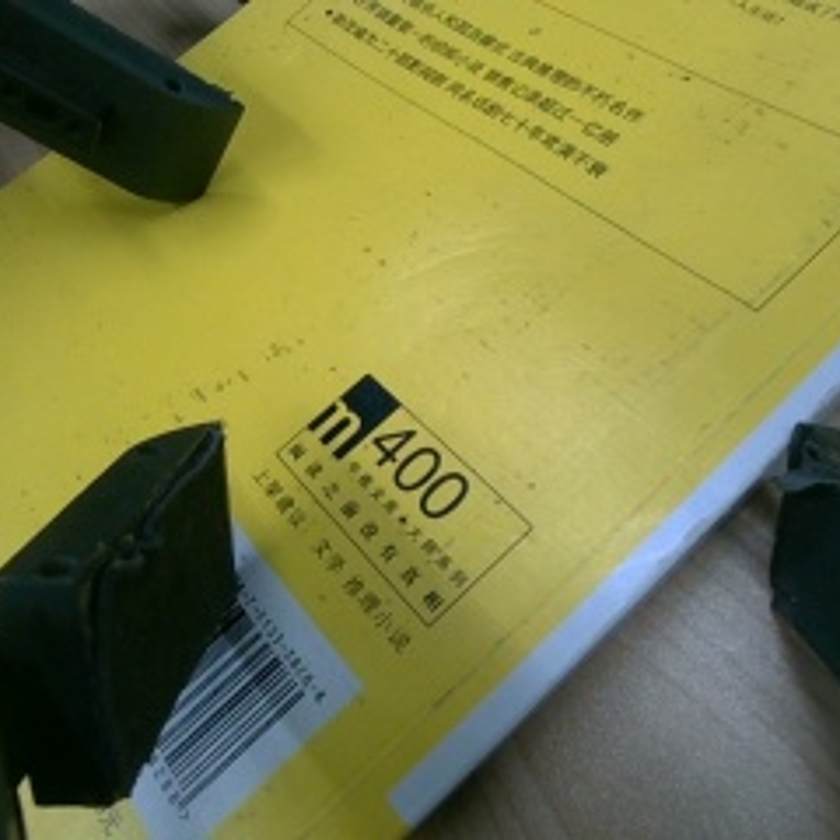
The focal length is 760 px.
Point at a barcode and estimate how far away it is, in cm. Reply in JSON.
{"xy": [243, 691], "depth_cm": 12.3}
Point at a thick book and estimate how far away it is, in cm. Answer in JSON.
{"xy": [579, 225], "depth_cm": 14.9}
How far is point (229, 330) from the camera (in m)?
0.158
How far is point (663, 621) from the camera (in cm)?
11.7
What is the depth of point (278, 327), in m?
0.156
